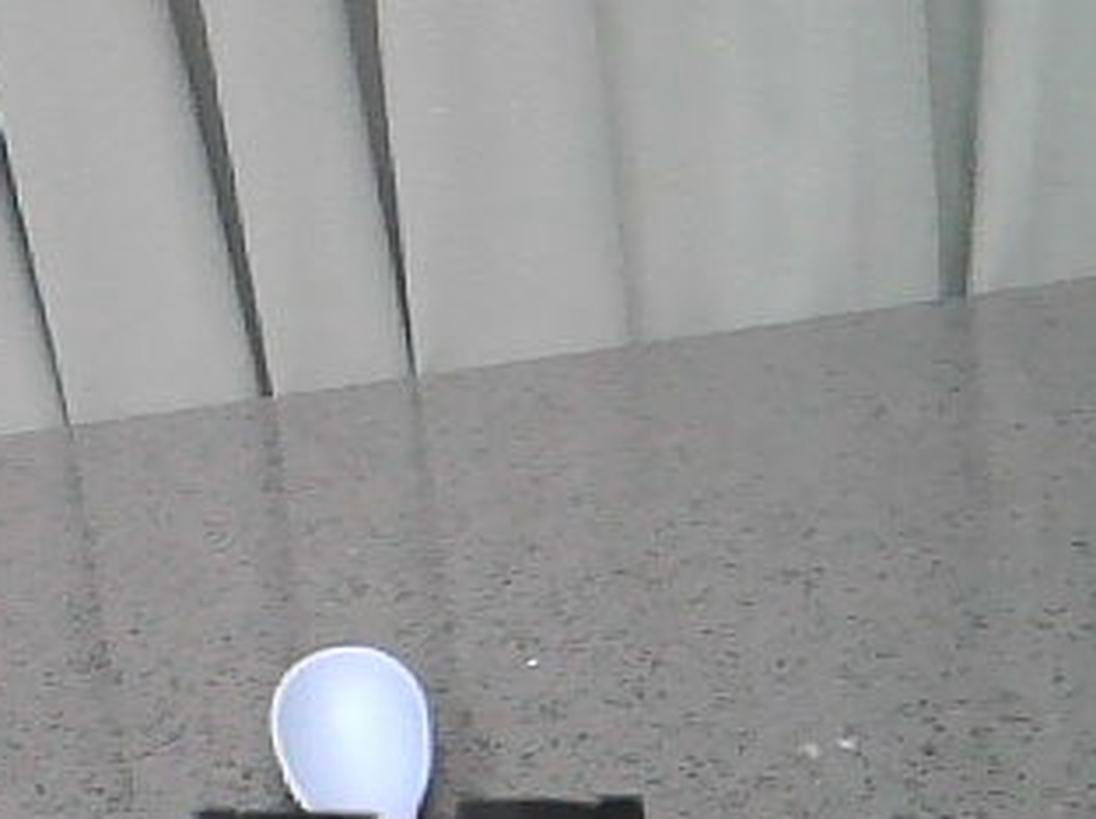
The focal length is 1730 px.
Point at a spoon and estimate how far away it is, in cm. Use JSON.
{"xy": [351, 715], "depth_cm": 40.1}
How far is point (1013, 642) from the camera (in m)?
0.431
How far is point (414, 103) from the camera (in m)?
0.676
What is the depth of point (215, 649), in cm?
48.5
